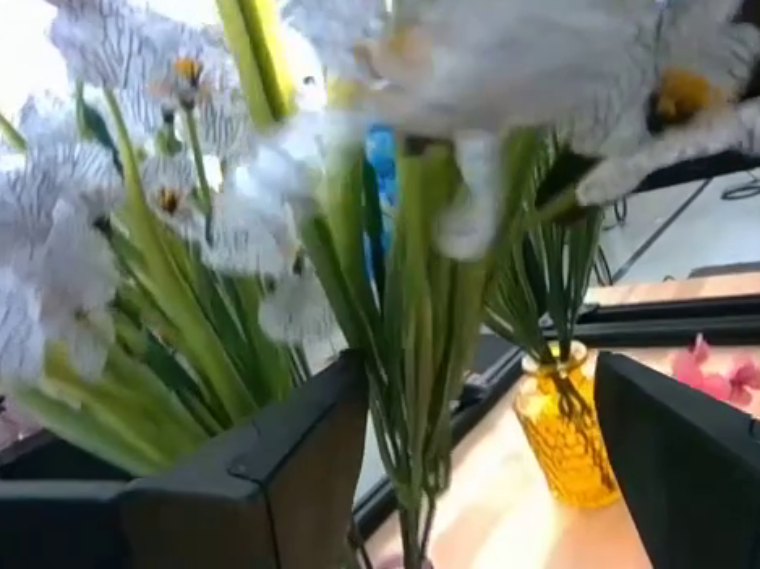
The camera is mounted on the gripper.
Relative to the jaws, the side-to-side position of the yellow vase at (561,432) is 2.8 inches to the right.
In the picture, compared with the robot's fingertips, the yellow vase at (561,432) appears lower.
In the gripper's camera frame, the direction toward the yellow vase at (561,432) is down.
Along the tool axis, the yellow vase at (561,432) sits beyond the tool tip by 7.5 inches.
